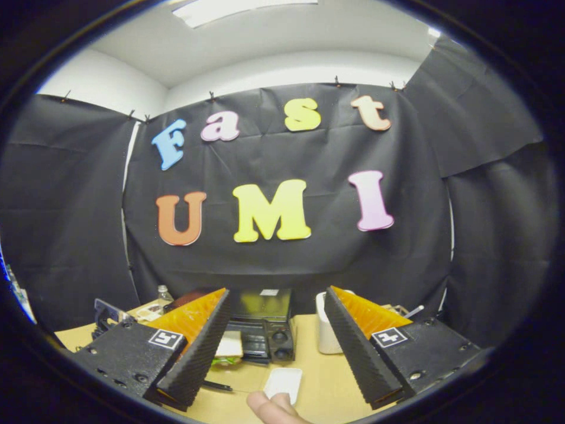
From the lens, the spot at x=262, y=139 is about 94.8 cm away.
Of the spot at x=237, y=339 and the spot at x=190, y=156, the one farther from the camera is the spot at x=190, y=156.
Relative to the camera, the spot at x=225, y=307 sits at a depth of 12.1 cm.
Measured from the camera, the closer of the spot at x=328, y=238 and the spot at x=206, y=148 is the spot at x=328, y=238.
